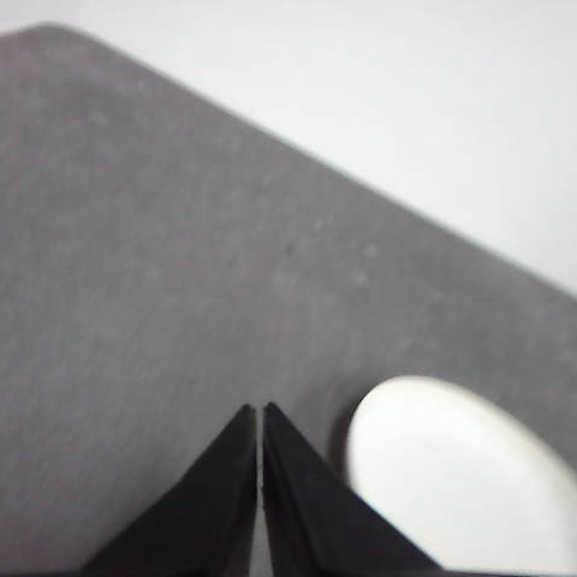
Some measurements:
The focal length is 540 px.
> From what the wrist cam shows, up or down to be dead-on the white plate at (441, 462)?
down
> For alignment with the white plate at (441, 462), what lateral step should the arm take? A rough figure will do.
right 5 in
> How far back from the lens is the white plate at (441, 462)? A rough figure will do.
14 in
